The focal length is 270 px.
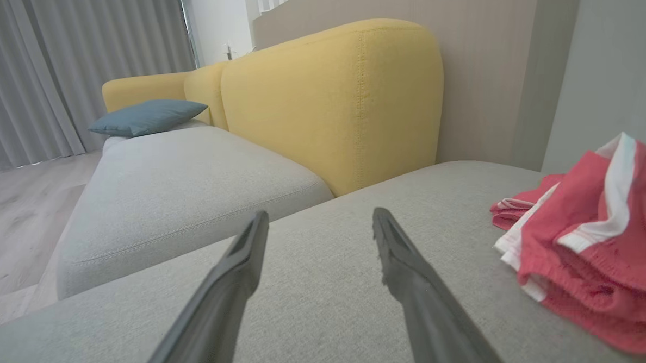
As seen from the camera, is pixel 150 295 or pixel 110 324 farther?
pixel 150 295

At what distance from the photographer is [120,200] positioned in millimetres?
552

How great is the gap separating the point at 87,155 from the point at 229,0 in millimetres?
2241

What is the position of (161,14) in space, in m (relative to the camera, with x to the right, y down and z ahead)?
(-1.774, -1.839, 2.892)

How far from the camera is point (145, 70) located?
294.5 centimetres

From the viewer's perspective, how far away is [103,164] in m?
0.91

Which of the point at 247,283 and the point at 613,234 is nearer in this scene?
the point at 247,283

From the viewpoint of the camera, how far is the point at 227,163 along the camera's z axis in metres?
0.72

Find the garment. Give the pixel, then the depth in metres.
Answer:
(585, 258), 0.198 metres

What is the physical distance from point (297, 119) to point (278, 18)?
87.6 cm

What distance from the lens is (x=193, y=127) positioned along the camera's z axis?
1.40 metres

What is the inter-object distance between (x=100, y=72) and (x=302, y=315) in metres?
3.67

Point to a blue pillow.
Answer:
(144,117)

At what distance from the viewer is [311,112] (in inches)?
28.01

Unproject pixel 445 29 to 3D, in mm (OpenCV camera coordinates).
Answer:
(311, -388, 688)

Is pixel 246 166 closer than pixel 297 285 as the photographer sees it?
No

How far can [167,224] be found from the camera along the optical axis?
0.48m

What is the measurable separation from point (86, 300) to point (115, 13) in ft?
11.73

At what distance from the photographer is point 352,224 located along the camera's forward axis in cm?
36.0
